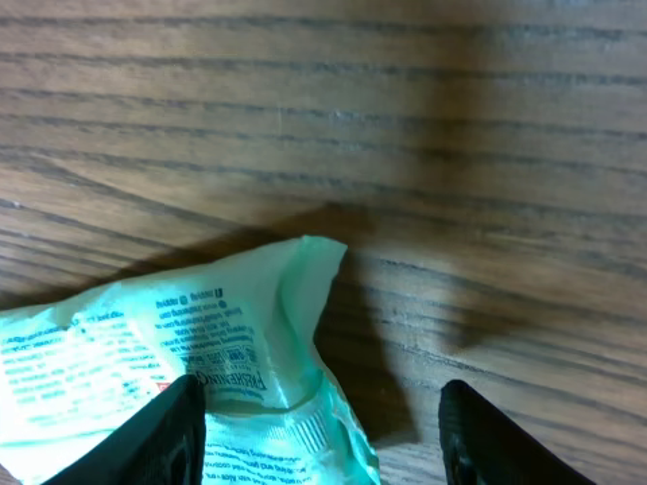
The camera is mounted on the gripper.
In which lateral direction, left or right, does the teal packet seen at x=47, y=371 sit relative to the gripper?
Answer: left
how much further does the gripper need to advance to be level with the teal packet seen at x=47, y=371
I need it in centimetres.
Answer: about 1.6 cm
